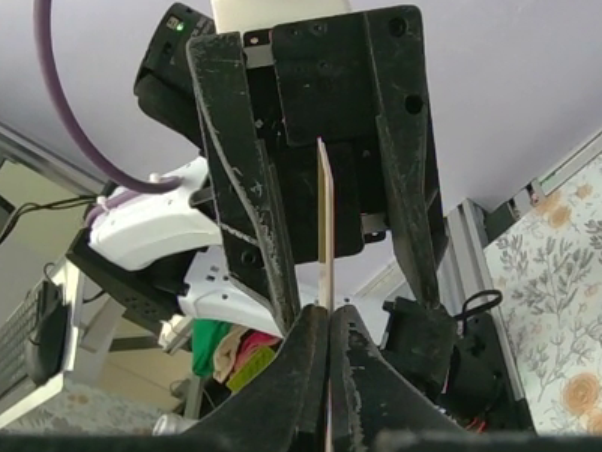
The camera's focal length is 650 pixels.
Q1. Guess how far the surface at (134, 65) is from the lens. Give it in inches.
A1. 31.0 inches

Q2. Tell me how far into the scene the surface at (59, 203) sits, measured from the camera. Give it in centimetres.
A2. 88.9 centimetres

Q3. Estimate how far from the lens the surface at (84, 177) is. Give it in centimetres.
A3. 88.4 centimetres

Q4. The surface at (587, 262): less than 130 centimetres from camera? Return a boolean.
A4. True

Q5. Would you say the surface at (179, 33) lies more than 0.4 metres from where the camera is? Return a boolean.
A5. False

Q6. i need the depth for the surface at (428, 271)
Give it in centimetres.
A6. 21.3 centimetres

